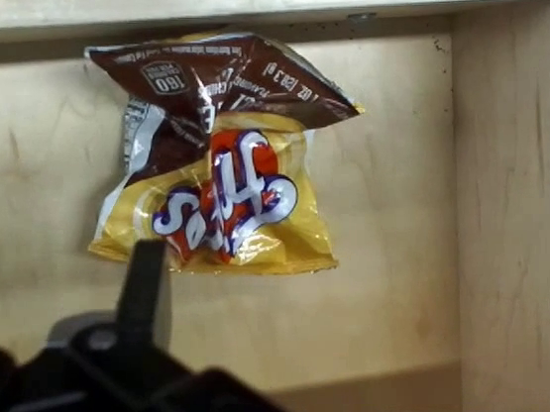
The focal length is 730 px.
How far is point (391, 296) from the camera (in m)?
0.38
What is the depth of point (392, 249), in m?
0.37
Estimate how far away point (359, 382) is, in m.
0.38
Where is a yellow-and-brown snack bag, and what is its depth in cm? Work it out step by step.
Location: (233, 99)
Opposite edges: (223, 34), (226, 272)
Span in pixels = √((226 - 223)² + (272 - 34)²) = 238 px
Actual span ≈ 10.6 cm
Distance = focal length · actual span / span in pixels = 730 · 10.6 / 238 = 32.5 cm
